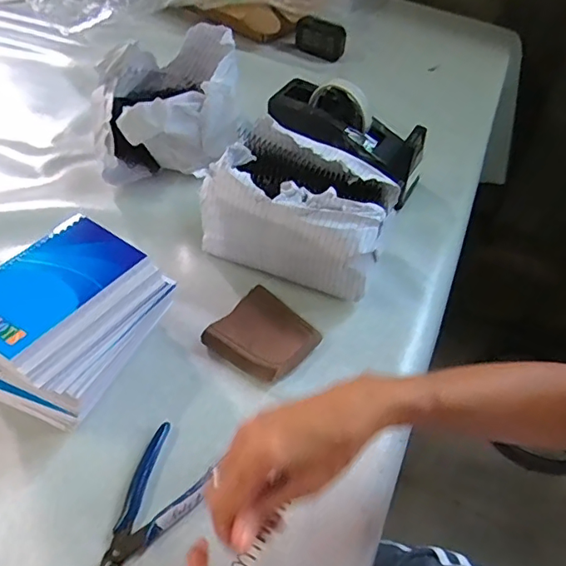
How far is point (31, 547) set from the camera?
1.239ft

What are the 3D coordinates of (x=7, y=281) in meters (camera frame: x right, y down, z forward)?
(-0.212, 0.000, 0.411)

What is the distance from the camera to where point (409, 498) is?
3.965 ft

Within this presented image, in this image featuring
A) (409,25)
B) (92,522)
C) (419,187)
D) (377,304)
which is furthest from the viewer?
(409,25)

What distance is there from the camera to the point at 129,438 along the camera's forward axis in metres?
0.435

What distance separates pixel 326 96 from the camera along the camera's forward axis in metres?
0.638

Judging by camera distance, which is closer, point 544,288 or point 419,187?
point 419,187

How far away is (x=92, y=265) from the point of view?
42.2 cm

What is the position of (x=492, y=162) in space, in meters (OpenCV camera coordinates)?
(0.599, -0.343, 1.396)

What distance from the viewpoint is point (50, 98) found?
0.817 metres

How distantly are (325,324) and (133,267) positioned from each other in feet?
0.654

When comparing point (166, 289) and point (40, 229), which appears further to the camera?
point (40, 229)

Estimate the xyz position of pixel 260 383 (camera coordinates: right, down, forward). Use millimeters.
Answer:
(-20, 95, 470)

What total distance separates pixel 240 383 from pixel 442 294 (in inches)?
10.16

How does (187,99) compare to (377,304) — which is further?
(187,99)

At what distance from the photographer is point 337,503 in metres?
0.397

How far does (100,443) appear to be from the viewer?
1.415 ft

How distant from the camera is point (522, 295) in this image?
1551mm

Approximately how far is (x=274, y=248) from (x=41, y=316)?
216mm

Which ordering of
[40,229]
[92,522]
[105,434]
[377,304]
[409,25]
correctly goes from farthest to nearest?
[409,25] → [40,229] → [377,304] → [105,434] → [92,522]

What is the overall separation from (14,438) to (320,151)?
1.311 ft

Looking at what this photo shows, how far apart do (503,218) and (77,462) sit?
60.42 inches

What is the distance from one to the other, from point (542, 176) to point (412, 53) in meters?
0.608
